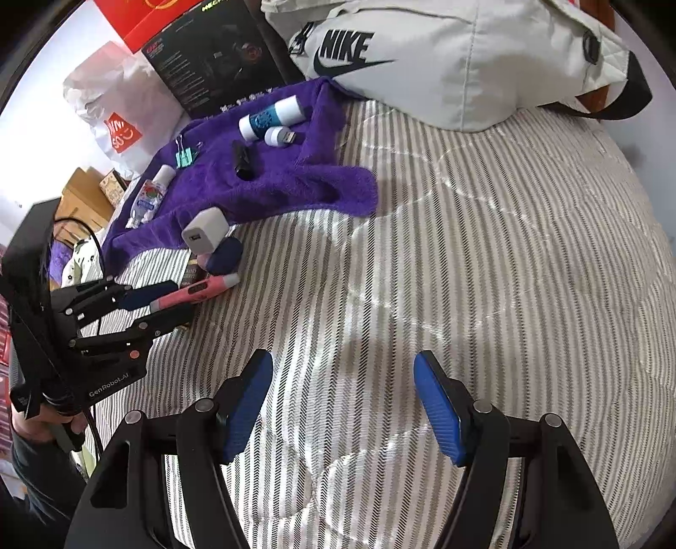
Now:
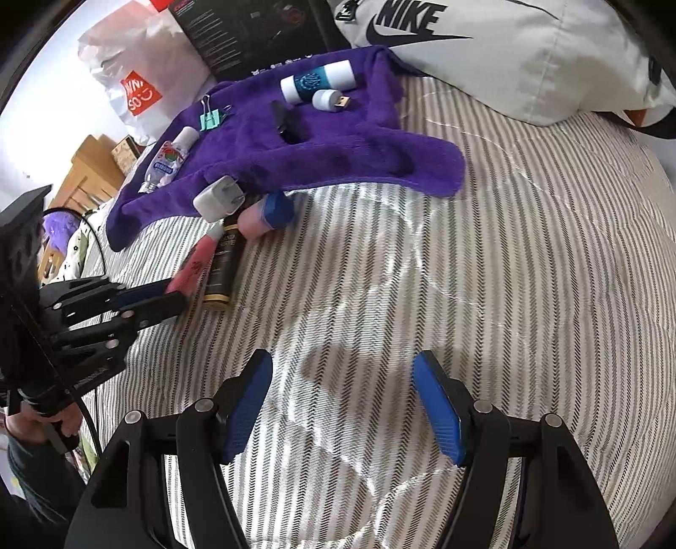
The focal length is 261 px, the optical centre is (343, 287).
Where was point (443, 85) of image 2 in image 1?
[383, 108]
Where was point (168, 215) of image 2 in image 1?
[151, 247]
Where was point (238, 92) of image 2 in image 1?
[207, 130]
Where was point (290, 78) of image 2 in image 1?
[247, 118]
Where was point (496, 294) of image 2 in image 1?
[408, 295]
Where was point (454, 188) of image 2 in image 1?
[372, 208]
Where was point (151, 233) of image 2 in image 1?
[138, 264]
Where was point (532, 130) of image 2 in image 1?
[464, 138]
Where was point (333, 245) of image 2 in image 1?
[276, 266]
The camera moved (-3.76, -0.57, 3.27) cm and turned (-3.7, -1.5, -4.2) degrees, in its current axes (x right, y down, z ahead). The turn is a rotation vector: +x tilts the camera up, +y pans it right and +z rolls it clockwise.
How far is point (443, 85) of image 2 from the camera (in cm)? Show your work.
In image 1: (383, 108)
Lens distortion: too large to triangulate
Depth by eye ≈ 19.9 cm
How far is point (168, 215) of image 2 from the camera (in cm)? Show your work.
In image 1: (151, 247)
Lens distortion: too large to triangulate
Depth by eye ≈ 22.5 cm
